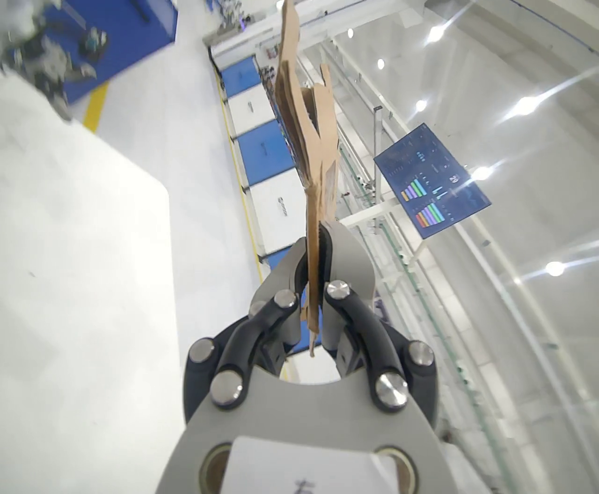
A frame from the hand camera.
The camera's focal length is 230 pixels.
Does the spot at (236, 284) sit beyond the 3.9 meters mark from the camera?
no

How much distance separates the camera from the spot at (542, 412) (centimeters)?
333.8 centimeters

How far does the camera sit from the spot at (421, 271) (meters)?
4.977 meters

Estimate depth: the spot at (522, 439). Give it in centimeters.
355.9 centimeters

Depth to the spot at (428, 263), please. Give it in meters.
4.831 meters

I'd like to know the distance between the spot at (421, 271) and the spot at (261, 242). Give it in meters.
3.574 meters

